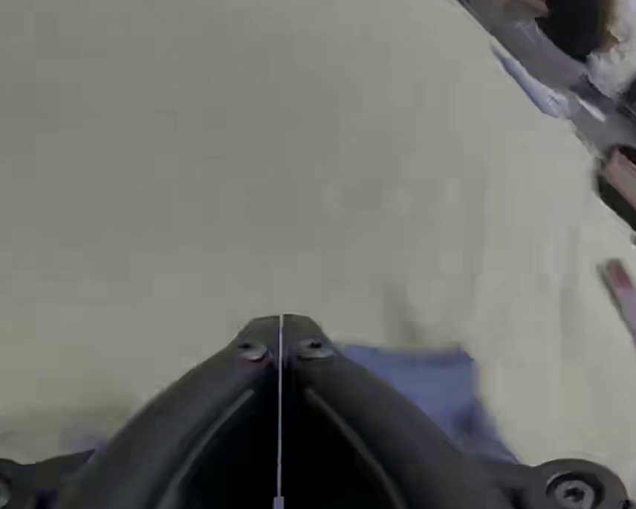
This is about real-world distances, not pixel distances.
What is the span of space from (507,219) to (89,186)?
412 millimetres

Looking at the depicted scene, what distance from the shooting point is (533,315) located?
0.382 metres

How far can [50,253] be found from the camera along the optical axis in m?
0.201

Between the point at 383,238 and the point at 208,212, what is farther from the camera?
the point at 383,238

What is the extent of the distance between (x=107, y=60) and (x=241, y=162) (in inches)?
5.51

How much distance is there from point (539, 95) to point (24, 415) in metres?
0.996

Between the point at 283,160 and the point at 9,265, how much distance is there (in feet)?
0.699

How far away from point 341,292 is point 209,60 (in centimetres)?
23.6

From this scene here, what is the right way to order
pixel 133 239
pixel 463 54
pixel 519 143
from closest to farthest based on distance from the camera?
pixel 133 239 < pixel 519 143 < pixel 463 54

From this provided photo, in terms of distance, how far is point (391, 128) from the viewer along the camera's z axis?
43.2 centimetres

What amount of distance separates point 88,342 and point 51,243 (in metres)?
0.059

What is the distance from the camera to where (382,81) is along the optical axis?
48.1 cm

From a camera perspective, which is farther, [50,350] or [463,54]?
[463,54]

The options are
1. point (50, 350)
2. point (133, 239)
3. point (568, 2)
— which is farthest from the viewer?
point (568, 2)

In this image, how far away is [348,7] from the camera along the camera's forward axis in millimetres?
578

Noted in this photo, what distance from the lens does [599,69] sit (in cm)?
153.3

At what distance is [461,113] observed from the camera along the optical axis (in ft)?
1.775

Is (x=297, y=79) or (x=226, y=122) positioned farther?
(x=297, y=79)

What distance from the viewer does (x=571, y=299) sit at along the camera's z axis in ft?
1.407

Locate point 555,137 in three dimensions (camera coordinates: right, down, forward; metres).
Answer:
(0.457, -0.192, 0.711)

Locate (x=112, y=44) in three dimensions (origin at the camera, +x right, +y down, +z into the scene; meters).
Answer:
(-0.173, -0.168, 0.293)

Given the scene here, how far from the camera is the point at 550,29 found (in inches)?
50.56

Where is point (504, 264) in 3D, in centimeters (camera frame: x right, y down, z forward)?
(18.4, 1.8, 40.2)
